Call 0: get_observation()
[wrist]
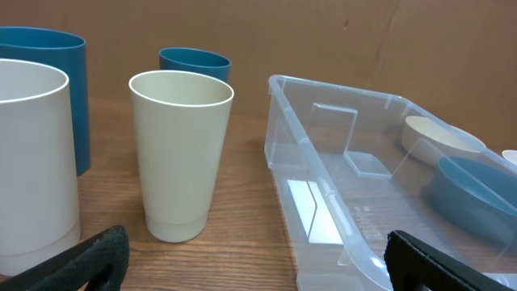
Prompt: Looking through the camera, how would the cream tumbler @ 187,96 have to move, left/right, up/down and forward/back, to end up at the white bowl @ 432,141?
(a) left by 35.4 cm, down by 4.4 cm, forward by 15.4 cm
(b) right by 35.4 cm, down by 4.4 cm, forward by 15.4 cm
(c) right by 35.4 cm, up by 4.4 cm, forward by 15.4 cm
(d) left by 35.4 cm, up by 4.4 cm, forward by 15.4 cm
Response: (b) right by 35.4 cm, down by 4.4 cm, forward by 15.4 cm

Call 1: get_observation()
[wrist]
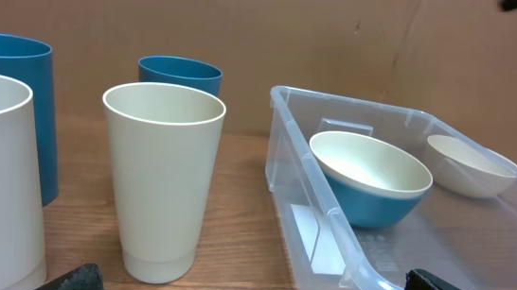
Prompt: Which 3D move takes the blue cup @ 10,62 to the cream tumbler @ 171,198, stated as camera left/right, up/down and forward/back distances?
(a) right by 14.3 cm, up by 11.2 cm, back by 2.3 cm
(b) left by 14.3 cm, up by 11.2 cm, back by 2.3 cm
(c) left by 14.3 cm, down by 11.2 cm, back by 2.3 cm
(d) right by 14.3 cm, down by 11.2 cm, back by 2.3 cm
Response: (d) right by 14.3 cm, down by 11.2 cm, back by 2.3 cm

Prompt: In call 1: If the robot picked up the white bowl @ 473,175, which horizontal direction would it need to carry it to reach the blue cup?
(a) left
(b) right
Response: (a) left

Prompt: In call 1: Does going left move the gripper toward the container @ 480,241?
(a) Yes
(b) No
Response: (b) No

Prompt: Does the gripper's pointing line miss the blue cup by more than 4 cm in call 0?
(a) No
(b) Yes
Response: (b) Yes

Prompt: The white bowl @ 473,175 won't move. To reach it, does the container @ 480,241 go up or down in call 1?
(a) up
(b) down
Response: (a) up

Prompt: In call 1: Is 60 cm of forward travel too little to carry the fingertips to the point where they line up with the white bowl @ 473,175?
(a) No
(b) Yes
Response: (a) No

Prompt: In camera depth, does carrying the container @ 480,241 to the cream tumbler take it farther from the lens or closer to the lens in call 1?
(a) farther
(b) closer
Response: (b) closer

